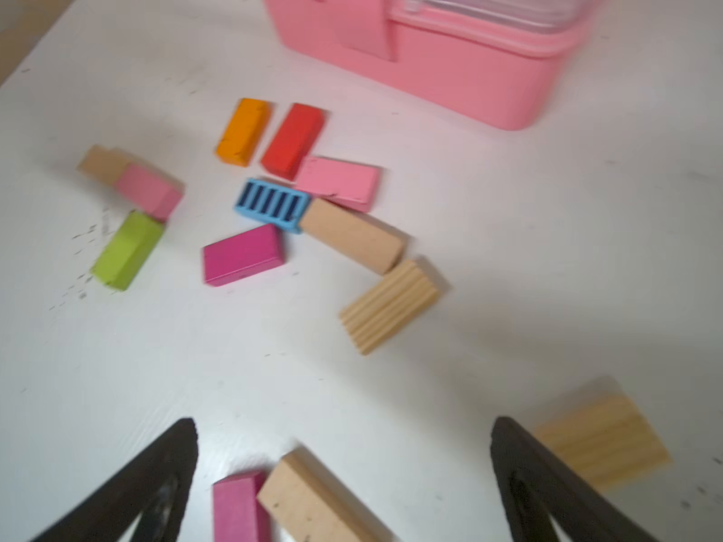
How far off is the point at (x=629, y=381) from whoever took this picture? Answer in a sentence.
The point at (x=629, y=381) has a depth from the camera of 18.1 centimeters.
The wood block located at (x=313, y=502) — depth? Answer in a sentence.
The scene depth at the wood block located at (x=313, y=502) is 17.2 centimeters.
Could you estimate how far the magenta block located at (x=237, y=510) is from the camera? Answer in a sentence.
The z-distance from the camera to the magenta block located at (x=237, y=510) is 17.6 centimeters.
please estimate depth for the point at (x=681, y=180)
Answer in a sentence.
Relative to the camera, the point at (x=681, y=180) sits at a depth of 21.0 centimeters.
